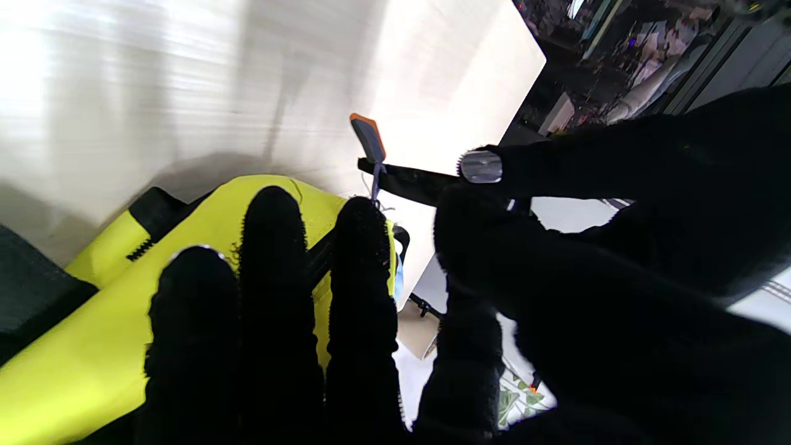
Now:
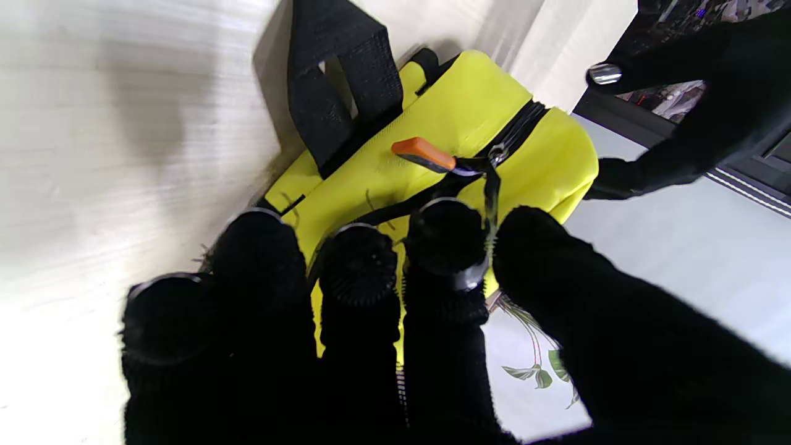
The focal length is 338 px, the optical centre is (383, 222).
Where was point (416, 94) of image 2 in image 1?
[127, 258]
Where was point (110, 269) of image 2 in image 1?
out of view
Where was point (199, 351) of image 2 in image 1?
on the gripper
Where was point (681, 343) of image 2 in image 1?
on the gripper
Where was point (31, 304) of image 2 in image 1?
out of view
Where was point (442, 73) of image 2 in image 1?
[175, 222]
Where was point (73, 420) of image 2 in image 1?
out of view
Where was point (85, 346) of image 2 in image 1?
out of view
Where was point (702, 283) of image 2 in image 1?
hidden
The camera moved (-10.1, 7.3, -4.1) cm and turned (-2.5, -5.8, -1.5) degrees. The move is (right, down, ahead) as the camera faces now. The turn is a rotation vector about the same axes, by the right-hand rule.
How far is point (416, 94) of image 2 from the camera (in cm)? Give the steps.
Same point in image 1: (127, 258)
Lens distortion: small
With the camera's turn undone = (127, 258) rotated by (2.5, 5.8, 1.5) degrees = (177, 235)
Shift in x = 177 - 416 = -239 px
Pixels from centre = 177 - 383 = -206 px
Depth = (focal length * move right - pixels from centre * move ahead) / shift = (338 * (-10.1) - (-206) * (-4.1)) / (-239) = (-3413.8 - 844.6) / (-239) = -4258.4 / (-239) = 17.8 cm
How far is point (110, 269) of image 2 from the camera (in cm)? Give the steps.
Same point in image 1: out of view, so can't triangulate
Estimated depth ~ 12.1 cm
